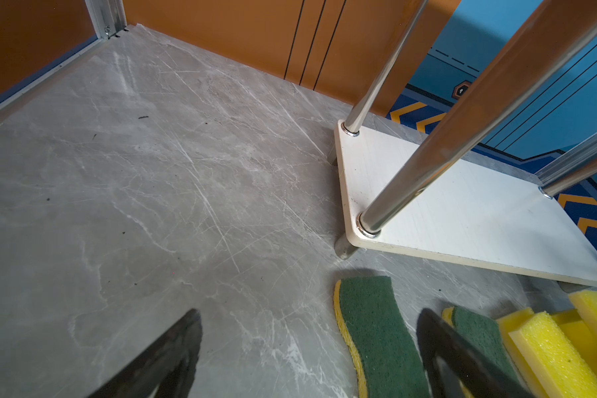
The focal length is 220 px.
(1) A pointer held at the yellow sponge located at <567, 377> should indicate the green sponge located at <388, 364>. Which way in the image does it aim horizontally, right or left?
Solution: Left.
(2) If the column index for the yellow sponge located at <567, 377> were accidentally copied from the green sponge located at <388, 364>, would it be too small or too large, with columns numbered left to right?
Solution: Too small.
